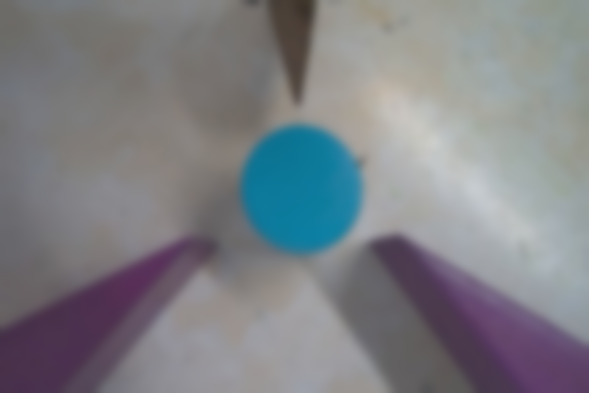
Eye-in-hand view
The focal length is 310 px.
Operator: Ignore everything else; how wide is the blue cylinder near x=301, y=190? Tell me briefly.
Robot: The real-world width of the blue cylinder near x=301, y=190 is close to 2.9 centimeters.
